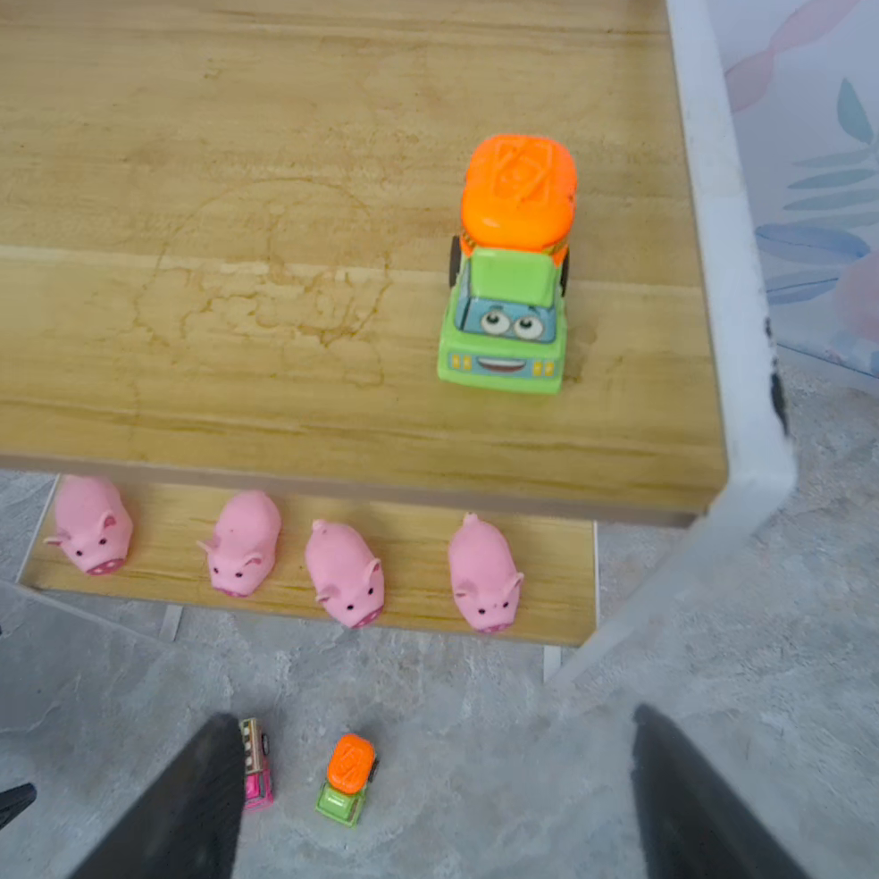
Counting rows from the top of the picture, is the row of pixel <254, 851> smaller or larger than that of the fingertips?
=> larger
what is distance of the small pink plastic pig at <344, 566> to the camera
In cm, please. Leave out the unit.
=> 27.7
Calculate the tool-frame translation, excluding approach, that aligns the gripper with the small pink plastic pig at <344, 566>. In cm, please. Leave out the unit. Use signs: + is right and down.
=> [-4.1, 10.0]
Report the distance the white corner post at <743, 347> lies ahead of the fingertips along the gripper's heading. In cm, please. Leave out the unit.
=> 5.2
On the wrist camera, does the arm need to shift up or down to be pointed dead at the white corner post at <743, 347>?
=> up
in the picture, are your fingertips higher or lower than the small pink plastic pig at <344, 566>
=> lower
